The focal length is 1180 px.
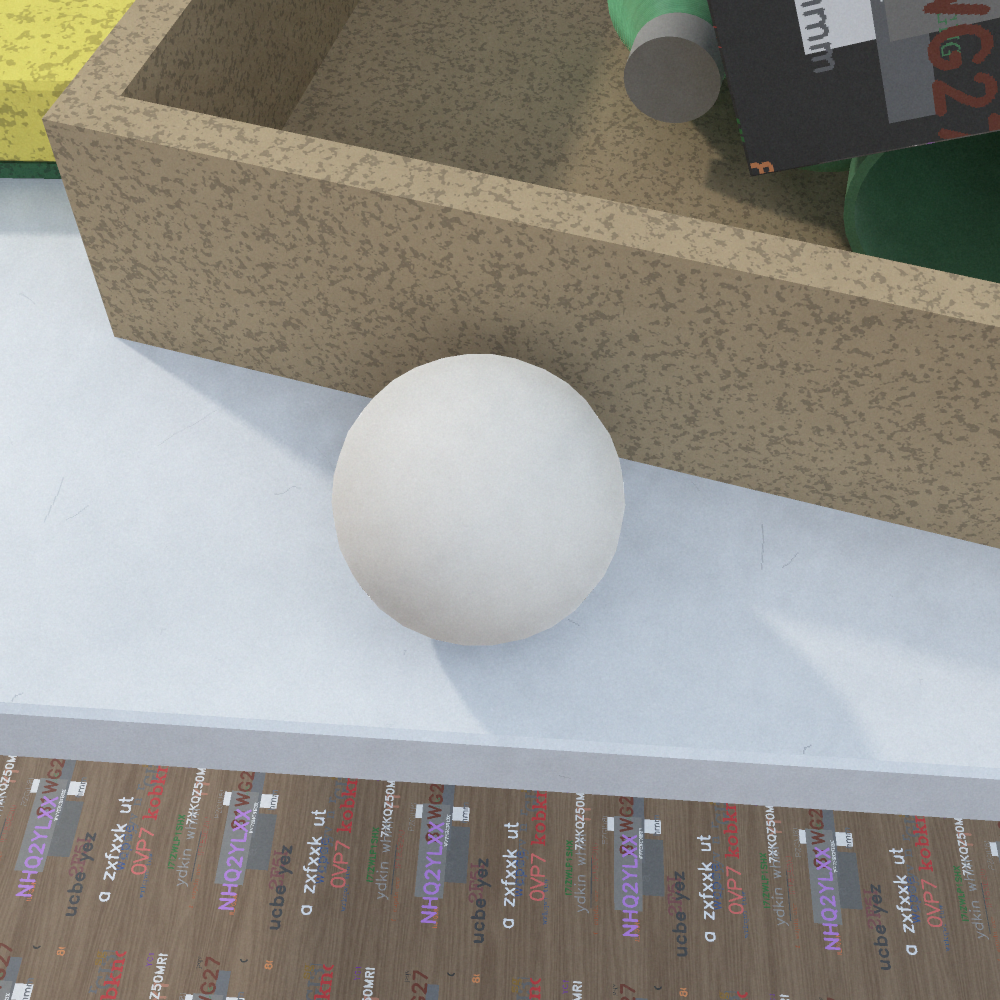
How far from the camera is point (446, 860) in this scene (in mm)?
942

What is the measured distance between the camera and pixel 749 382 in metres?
0.285

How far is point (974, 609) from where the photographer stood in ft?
0.980

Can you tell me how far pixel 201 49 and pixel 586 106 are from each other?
0.456 feet

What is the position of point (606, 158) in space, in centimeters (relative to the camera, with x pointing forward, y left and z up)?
(38.8, -3.5, 11.2)

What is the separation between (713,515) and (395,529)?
0.104 meters

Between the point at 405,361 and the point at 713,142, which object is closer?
the point at 405,361

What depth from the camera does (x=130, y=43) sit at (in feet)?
0.970

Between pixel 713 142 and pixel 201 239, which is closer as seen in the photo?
pixel 201 239

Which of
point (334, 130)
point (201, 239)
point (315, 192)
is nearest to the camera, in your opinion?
point (315, 192)

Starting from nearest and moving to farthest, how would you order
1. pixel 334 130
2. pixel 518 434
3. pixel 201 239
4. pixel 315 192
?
pixel 518 434 < pixel 315 192 < pixel 201 239 < pixel 334 130

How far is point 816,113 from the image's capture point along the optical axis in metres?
0.269

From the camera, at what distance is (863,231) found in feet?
1.145

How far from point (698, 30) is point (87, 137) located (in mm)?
183

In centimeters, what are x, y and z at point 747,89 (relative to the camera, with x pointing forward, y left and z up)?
(26.9, -5.6, 9.4)

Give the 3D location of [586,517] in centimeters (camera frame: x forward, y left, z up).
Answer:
(24.7, -1.8, -0.4)

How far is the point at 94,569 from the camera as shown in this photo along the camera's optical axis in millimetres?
295

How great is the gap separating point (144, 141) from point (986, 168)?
26.6cm

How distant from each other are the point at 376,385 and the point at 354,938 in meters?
0.691

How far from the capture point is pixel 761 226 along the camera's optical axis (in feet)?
1.222

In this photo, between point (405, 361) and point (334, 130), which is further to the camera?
point (334, 130)

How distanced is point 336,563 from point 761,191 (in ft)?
0.624

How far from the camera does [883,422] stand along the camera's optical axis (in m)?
0.284
